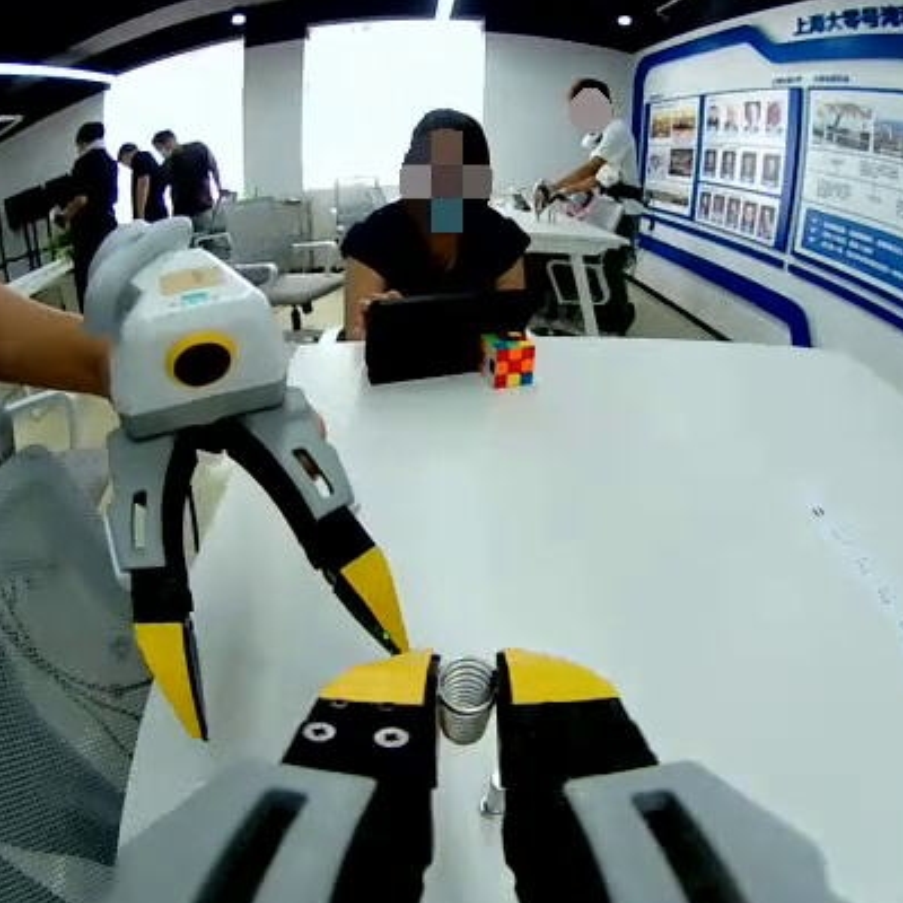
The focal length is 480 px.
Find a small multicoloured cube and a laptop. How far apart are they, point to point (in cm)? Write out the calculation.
Small multicoloured cube: pixel (511, 355), depth: about 59.6 cm
Laptop: pixel (421, 335), depth: about 59.3 cm
Offset in the image plane: about 11.7 cm
Depth offset = 59.6 - 59.3 = 0.3 cm
Total distance = sqrt(offset in the image plane^2 + depth offset^2) = sqrt(11.7^2 + 0.3^2) = 11.7 cm
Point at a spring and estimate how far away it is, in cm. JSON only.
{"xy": [466, 685], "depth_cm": 11.0}
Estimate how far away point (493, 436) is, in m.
0.514
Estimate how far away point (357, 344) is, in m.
0.745
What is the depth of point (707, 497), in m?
0.423
